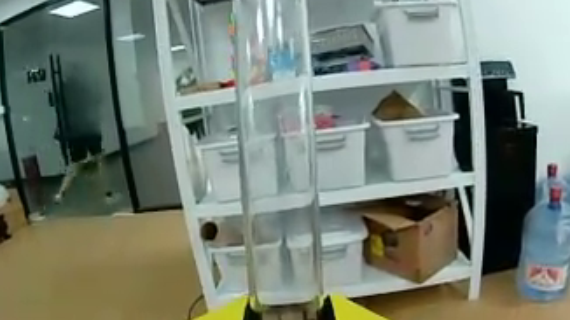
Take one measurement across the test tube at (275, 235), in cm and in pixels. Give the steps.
Real size ≈ 2.1 cm
Edges: (245, 237), (318, 234)
Apparent size = √((318 − 245)² + (237 − 234)²) = 73 px
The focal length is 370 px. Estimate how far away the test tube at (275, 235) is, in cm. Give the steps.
Distance = focal length × real size / apparent size = 370 × 2.1 / 73 = 10.6 cm
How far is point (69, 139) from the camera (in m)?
3.193
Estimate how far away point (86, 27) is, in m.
2.952
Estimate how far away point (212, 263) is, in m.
1.453
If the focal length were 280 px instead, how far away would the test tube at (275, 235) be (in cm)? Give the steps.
Distance = focal length × real size / apparent size = 280 × 2.1 / 73 = 8.1 cm
